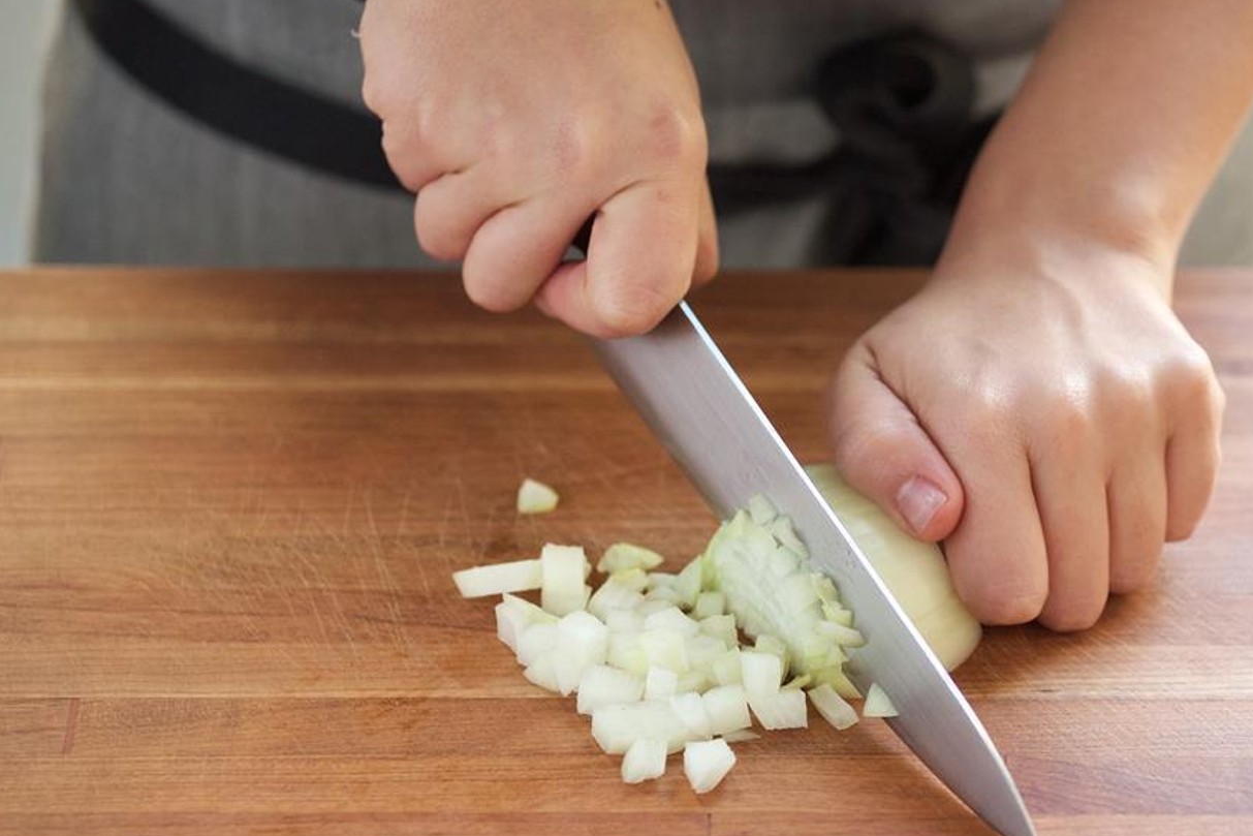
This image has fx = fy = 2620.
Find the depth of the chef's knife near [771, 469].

around 710 millimeters

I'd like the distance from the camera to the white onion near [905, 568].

around 704 millimeters

